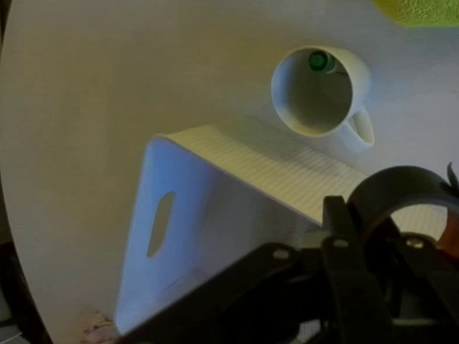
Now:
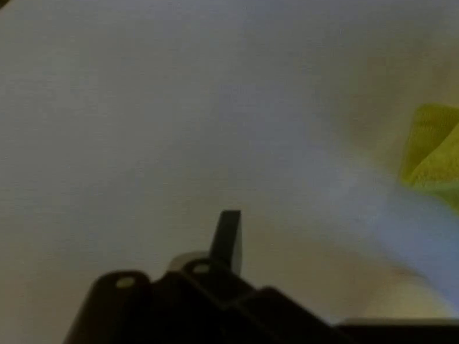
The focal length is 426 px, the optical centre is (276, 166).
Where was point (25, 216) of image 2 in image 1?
[98, 51]
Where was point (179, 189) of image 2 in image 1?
[190, 13]
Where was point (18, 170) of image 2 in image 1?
[88, 17]
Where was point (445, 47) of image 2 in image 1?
out of view
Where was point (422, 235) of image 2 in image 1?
[354, 22]
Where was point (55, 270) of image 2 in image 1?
[122, 88]
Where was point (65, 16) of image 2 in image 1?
out of view
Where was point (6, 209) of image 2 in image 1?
[85, 48]
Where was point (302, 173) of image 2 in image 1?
out of view
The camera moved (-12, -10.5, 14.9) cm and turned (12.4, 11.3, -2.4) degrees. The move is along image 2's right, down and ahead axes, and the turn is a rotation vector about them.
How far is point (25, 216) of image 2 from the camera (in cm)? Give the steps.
Match in image 1: (98, 51)
Lens distortion: small
Corrected for the turn = (98, 51) rotated by (-12.4, -11.3, 2.4) degrees = (2, 129)
Shift in y = 129 − 216 = -87 px
Pixels from centre = 129 − 166 = -37 px
Depth = (focal length × move down − pixels from centre × move ahead) ÷ shift = (426 × (-10.5) − (-37) × 14.9) ÷ (-87) = (-4473 − (-551.3)) ÷ (-87) = -3921.7 ÷ (-87) = 45.1 cm
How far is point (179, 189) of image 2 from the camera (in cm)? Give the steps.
Match in image 1: (190, 13)
Lens distortion: small
Corrected for the turn = (190, 13) rotated by (-12.4, -11.3, 2.4) degrees = (110, 100)
Shift in y = 100 − 189 = -89 px
Pixels from centre = 100 − 166 = -66 px
Depth = (focal length × move down − pixels from centre × move ahead) ÷ shift = (426 × (-10.5) − (-66) × 14.9) ÷ (-89) = (-4473 − (-983.4)) ÷ (-89) = -3489.6 ÷ (-89) = 39.2 cm
